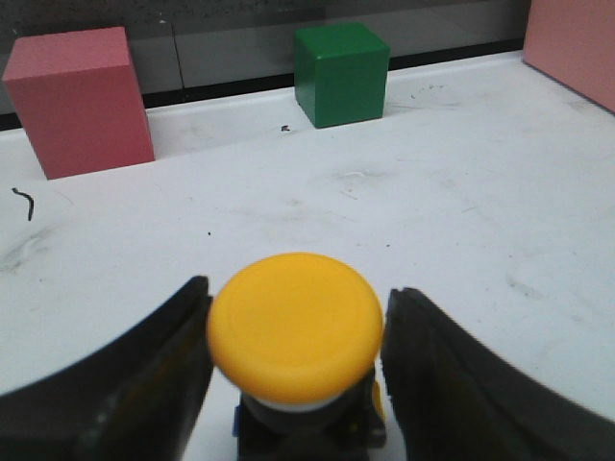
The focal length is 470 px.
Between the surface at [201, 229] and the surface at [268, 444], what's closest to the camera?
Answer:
surface at [268, 444]
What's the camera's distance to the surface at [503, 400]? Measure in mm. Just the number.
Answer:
71
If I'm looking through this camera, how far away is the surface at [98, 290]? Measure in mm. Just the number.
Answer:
201
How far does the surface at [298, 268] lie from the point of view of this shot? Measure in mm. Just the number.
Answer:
106
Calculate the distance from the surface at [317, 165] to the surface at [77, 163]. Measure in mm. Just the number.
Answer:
135
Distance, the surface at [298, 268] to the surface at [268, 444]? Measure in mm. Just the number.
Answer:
41
